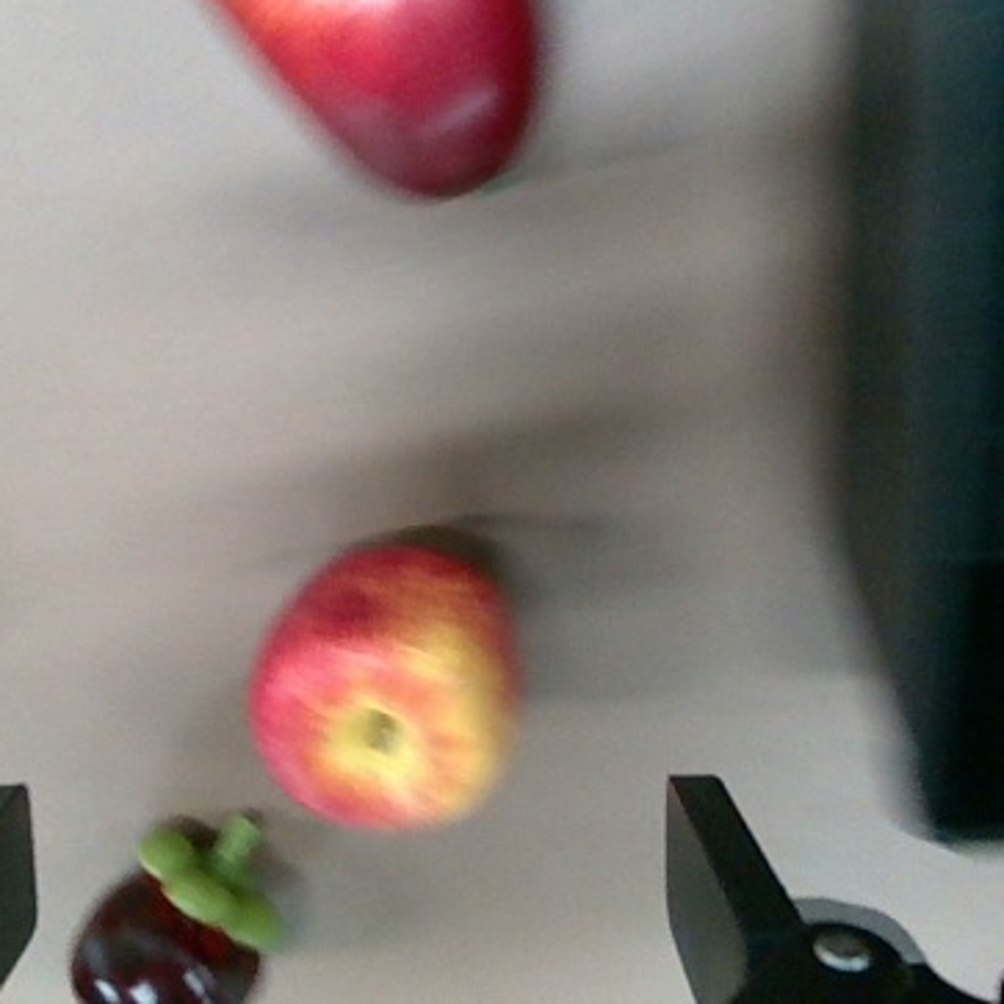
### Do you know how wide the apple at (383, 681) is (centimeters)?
roughly 7.1 cm

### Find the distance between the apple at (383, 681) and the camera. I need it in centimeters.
roughly 26.7 cm

